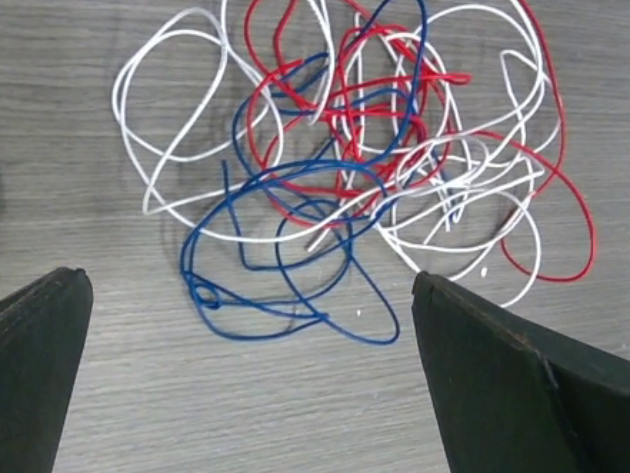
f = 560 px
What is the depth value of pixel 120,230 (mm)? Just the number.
234
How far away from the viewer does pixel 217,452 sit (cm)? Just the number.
27.4
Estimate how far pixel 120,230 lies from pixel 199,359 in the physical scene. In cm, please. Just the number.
7.2
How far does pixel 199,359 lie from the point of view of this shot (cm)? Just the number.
26.1
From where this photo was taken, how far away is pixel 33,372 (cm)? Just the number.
10.7
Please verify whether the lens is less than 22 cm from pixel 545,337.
Yes
